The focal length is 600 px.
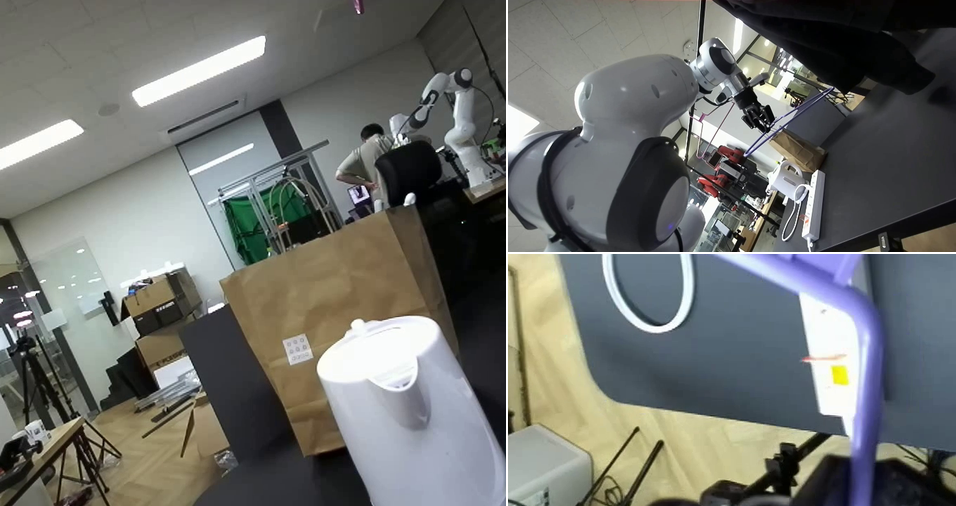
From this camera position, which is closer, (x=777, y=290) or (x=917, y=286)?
(x=917, y=286)

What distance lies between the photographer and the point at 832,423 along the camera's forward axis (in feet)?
2.03

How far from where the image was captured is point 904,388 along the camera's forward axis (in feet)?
1.81

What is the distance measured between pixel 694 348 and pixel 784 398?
0.13 m

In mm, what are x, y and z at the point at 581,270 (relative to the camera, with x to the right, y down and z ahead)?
(-193, -140, 790)

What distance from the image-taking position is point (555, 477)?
2367 millimetres

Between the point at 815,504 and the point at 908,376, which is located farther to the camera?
the point at 908,376

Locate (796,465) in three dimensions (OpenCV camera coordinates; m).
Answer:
(0.082, 0.108, 0.754)

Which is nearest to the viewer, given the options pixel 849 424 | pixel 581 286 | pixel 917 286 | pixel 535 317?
pixel 917 286

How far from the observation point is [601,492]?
8.146 ft

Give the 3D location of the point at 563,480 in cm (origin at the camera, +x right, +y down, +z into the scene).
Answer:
(-67.7, 40.5, 240.2)

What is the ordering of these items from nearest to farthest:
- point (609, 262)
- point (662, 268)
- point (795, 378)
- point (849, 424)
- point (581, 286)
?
point (849, 424) → point (795, 378) → point (662, 268) → point (609, 262) → point (581, 286)

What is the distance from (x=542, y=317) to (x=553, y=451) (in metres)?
0.56

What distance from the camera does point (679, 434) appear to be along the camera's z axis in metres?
2.06

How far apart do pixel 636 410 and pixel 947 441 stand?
170.4 cm

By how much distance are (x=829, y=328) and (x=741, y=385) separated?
17.0 cm

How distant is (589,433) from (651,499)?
0.39 meters

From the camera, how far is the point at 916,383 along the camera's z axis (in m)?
0.54

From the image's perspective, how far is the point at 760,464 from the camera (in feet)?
6.08

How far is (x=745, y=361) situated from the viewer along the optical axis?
66.9 cm

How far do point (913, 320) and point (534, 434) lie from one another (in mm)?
2358

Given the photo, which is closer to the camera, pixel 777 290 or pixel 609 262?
pixel 777 290

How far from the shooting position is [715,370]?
70.4cm
